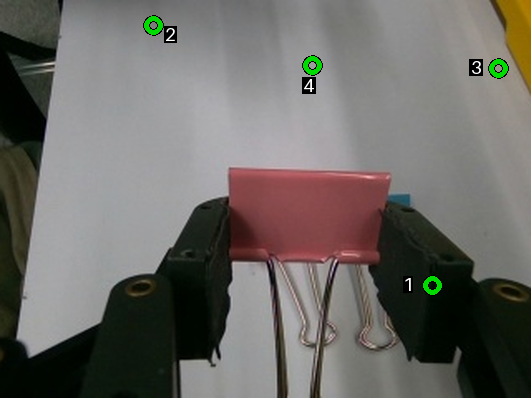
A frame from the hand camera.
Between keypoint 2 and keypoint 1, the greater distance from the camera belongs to keypoint 2.
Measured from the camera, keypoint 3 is 23.4 cm away.
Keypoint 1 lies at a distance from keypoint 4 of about 21.5 cm.
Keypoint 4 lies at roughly 25.0 cm from the camera.
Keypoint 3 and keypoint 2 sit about 24.8 cm from each other.
